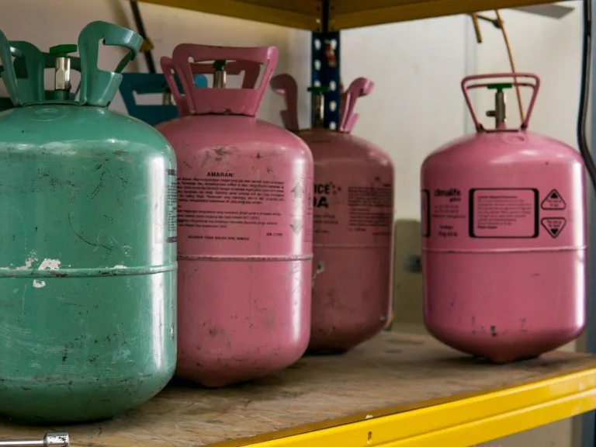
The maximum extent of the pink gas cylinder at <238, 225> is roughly 1.3 ft.
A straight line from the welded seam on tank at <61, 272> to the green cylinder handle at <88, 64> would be 0.8 ft long.
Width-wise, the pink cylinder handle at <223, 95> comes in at 0.4 ft.
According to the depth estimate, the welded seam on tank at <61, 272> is 4.4 ft from the camera.
